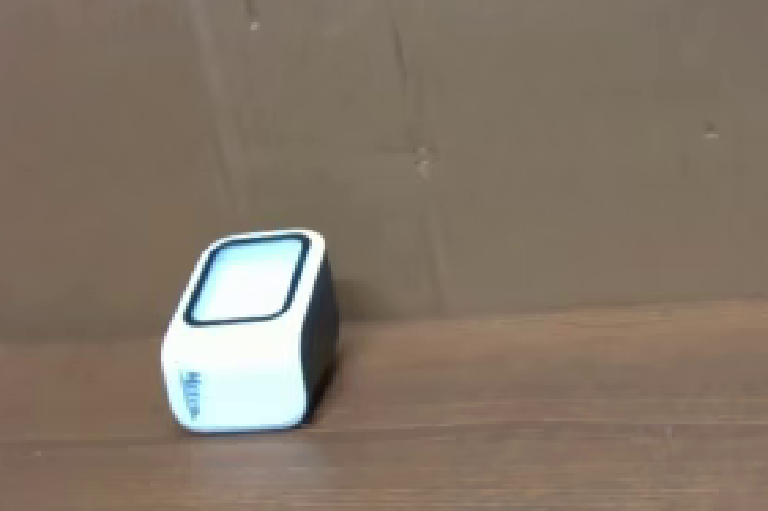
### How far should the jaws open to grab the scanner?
4.2in

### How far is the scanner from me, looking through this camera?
20.8in

